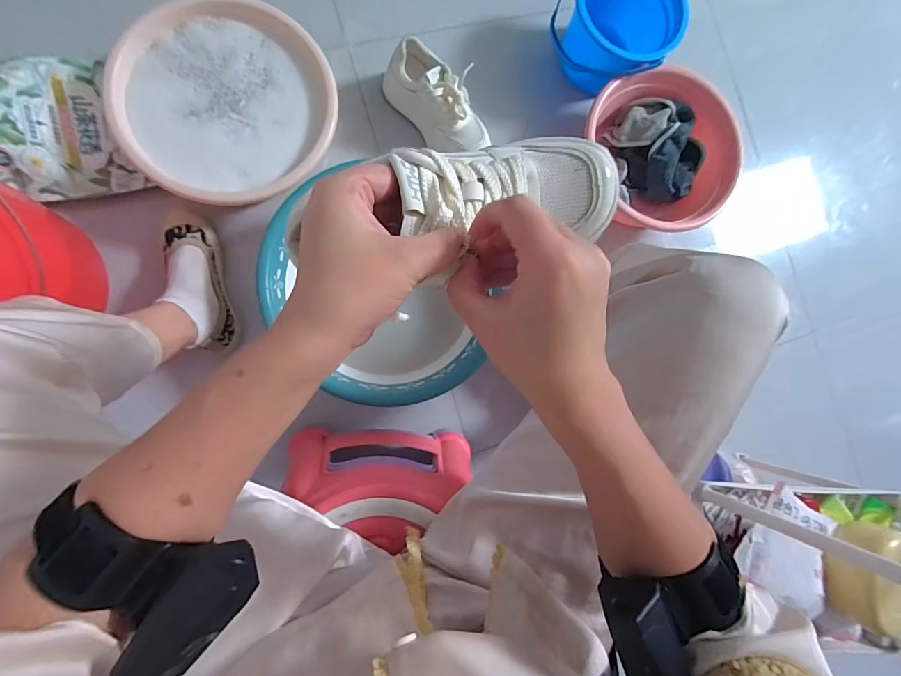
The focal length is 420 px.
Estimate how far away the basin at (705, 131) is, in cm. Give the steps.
Opposite edges: (663, 65), (663, 232)
Physical size ≈ 32.0 cm
Size in the image = 232 − 65 = 167 px
Depth = focal length × physical size / size in the image = 420 × 32.0 / 167 = 80.5 cm
